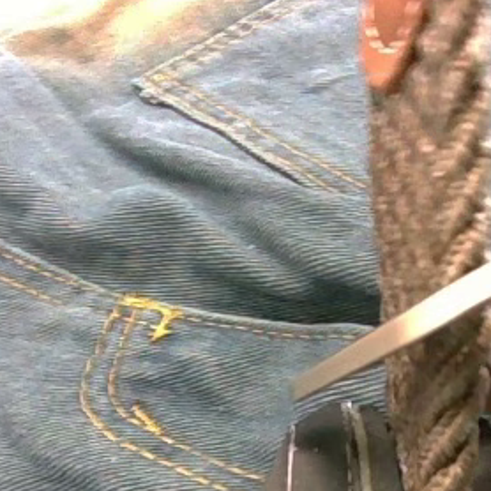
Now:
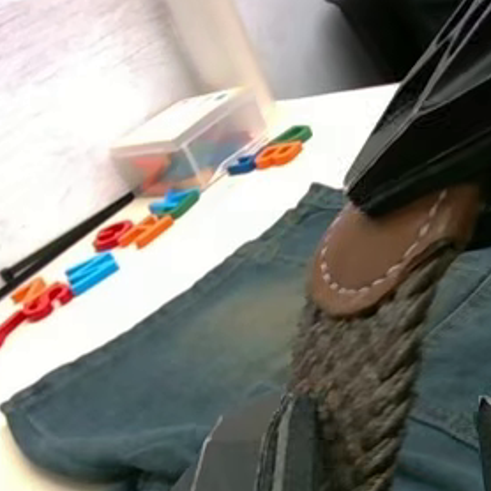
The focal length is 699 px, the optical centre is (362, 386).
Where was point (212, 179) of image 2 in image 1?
out of view
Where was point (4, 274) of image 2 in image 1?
out of view
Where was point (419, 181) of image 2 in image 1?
moved
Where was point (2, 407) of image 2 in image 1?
out of view
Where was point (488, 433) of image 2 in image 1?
on the gripper
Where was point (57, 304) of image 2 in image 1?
out of view
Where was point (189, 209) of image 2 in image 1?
out of view
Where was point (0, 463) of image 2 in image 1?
out of view
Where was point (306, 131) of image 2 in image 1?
out of view
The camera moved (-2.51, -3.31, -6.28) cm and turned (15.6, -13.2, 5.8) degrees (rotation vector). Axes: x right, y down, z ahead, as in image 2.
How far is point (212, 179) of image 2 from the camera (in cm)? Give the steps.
In image 1: out of view, so can't triangulate
Depth ≈ 69.8 cm
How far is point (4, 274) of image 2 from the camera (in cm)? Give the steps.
In image 1: out of view, so can't triangulate
Depth ≈ 64.7 cm
